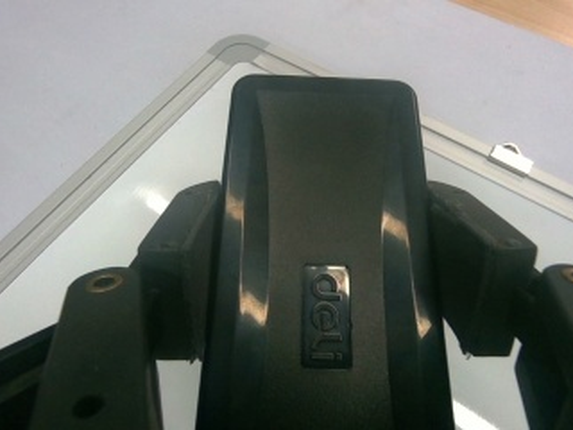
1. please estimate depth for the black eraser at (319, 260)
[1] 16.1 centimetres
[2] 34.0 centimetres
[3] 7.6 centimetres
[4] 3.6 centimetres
3
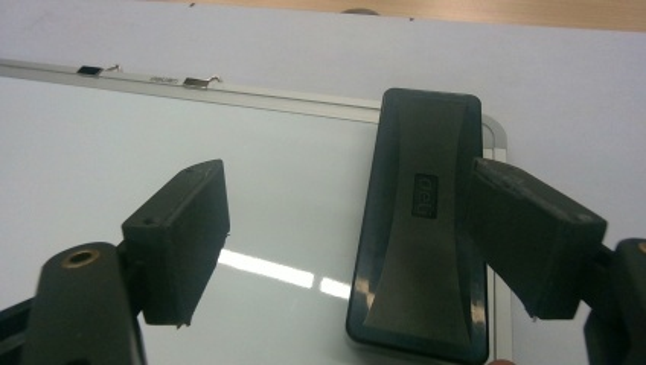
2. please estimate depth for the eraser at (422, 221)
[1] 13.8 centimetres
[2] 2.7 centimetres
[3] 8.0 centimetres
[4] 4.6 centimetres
1
